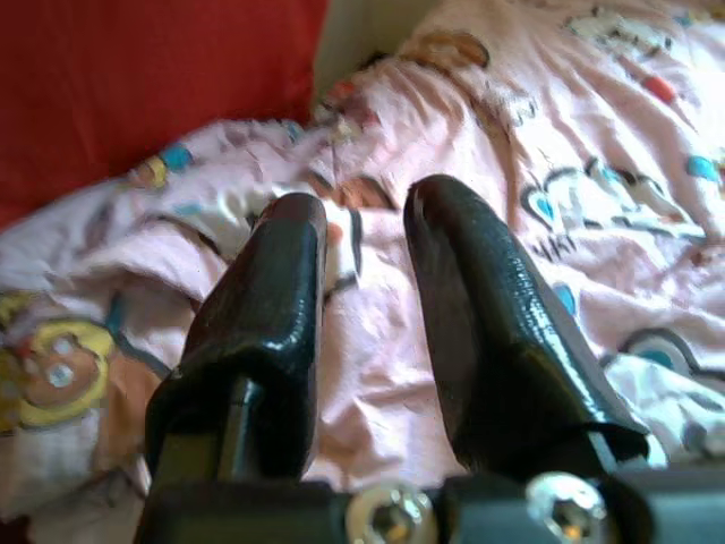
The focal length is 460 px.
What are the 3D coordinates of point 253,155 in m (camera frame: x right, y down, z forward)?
(-0.139, -0.149, 0.600)

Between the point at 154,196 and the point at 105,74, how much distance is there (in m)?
0.121

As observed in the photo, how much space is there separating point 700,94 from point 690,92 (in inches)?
0.55

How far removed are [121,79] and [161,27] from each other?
0.205 ft

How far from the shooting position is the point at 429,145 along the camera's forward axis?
24.15 inches

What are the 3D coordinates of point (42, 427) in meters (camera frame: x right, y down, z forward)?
(-0.211, 0.107, 0.302)

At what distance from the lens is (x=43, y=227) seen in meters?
0.441

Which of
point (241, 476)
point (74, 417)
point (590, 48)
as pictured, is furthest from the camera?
point (590, 48)

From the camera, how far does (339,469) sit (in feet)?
1.097

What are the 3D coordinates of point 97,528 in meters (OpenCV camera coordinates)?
(-0.202, 0.204, 0.352)

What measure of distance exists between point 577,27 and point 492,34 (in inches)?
6.68

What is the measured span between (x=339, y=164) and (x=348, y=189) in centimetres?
6.4

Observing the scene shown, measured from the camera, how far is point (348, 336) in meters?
0.359

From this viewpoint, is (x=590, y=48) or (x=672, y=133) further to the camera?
(x=590, y=48)

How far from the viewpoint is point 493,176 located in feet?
1.876

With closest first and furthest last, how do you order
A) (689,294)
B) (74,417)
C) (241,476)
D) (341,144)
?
(241,476)
(74,417)
(689,294)
(341,144)

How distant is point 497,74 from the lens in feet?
2.415

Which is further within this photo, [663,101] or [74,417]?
[663,101]

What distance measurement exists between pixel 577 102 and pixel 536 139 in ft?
0.488

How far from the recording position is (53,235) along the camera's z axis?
17.24 inches

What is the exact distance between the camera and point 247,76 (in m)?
0.585

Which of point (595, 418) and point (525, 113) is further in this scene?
point (525, 113)

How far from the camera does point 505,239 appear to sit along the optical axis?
0.244 feet
